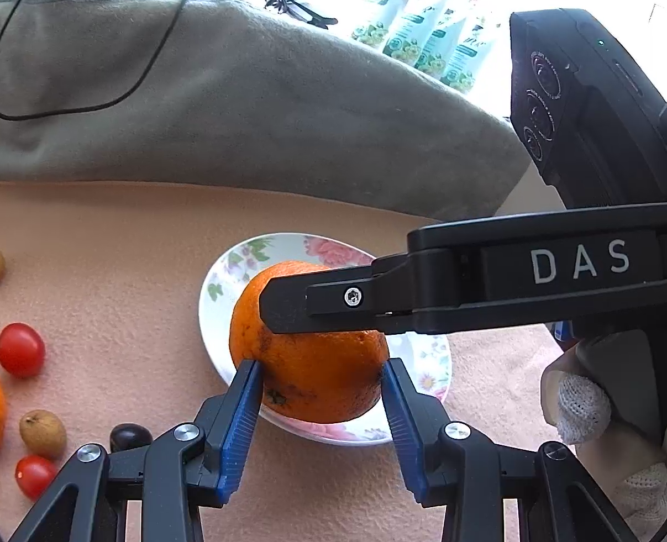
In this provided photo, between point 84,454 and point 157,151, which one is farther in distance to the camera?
point 157,151

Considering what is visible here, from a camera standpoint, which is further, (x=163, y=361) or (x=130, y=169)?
(x=130, y=169)

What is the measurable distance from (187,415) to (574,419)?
0.593 feet

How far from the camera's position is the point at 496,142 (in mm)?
399

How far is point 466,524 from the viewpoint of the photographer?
0.047 meters

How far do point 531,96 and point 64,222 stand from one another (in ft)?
1.078

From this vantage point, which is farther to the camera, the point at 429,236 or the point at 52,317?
the point at 52,317

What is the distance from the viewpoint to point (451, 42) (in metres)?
0.452

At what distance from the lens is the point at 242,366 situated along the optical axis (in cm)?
11.1

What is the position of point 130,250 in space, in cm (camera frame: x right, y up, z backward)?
(-16.0, 1.7, -23.4)

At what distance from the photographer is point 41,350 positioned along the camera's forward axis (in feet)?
0.443

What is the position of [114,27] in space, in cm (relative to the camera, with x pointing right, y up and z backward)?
(-17.1, 19.6, -17.5)

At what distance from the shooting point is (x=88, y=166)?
23.3 centimetres

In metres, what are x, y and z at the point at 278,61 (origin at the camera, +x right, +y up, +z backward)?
(-0.045, 0.178, -0.246)

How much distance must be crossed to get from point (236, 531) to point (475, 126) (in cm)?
45.5

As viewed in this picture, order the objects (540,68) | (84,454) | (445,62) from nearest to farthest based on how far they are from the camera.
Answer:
(84,454) → (540,68) → (445,62)

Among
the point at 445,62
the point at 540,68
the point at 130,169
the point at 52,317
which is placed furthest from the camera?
the point at 445,62

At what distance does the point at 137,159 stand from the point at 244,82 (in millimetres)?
114

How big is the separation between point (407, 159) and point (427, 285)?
0.353 meters

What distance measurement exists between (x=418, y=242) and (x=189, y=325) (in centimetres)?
19.0

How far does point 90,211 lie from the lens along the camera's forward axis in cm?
24.2

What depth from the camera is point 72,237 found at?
216mm

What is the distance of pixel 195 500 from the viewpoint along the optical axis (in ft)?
0.199
